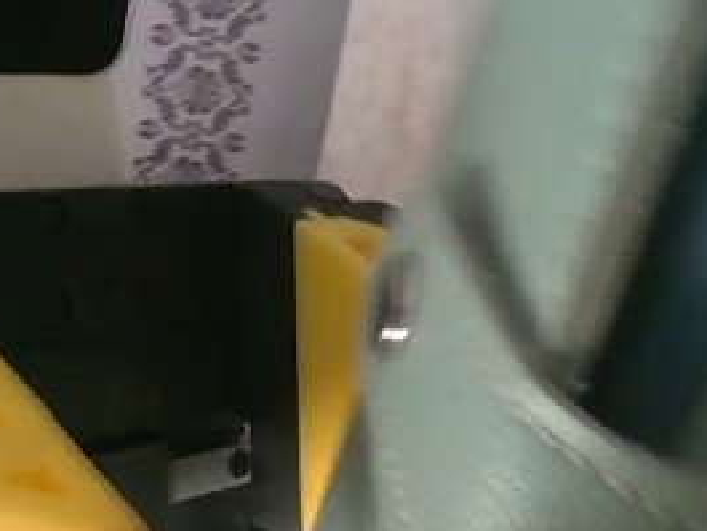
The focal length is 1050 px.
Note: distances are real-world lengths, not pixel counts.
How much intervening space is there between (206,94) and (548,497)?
65.4 centimetres

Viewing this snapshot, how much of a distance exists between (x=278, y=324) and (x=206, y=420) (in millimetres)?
29

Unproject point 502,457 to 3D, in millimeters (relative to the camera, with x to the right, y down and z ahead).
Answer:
(10, 13, 69)

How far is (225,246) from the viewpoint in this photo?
0.622 ft

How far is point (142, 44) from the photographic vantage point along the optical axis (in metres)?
0.681

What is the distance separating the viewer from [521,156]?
2.85 inches

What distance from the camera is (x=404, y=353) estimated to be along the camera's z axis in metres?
0.079

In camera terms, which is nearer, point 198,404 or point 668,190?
point 668,190

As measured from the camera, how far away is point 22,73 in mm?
168

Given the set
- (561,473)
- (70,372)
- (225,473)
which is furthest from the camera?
(225,473)

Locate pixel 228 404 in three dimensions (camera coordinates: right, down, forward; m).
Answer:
(-0.023, 0.026, 0.195)

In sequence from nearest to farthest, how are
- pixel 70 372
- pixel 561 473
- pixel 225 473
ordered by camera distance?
pixel 561 473
pixel 70 372
pixel 225 473

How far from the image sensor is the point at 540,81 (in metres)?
0.071

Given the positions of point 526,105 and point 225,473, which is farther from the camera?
point 225,473

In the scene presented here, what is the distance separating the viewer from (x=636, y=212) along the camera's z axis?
0.066 m

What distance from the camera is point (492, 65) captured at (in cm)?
7.8

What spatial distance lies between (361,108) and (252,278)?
0.438 metres

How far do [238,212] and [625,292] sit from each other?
0.406 feet

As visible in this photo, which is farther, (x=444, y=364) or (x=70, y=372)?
(x=70, y=372)

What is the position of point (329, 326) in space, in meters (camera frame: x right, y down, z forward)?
(-0.004, 0.010, 0.167)

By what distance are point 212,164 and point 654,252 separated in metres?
0.656

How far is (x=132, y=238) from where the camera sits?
0.178 metres

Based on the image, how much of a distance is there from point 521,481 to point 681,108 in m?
0.025
